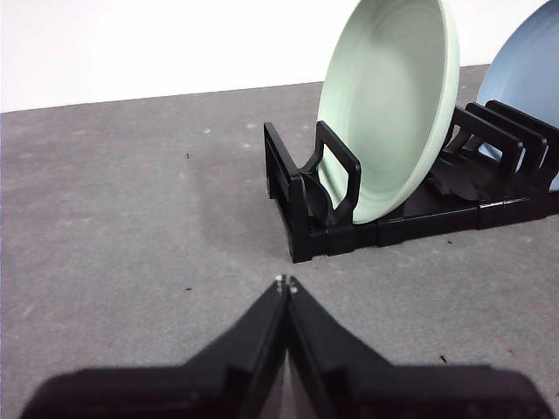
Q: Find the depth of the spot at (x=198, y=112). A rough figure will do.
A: 65 centimeters.
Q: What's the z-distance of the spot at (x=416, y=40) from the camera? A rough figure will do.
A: 30 centimeters.
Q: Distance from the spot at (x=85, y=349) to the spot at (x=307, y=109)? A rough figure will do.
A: 49 centimeters.
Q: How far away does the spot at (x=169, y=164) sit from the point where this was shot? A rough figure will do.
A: 49 centimeters.
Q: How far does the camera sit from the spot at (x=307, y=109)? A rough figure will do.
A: 64 centimeters.
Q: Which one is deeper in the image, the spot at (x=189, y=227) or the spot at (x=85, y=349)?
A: The spot at (x=189, y=227).
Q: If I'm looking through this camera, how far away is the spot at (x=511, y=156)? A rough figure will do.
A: 33 centimeters.
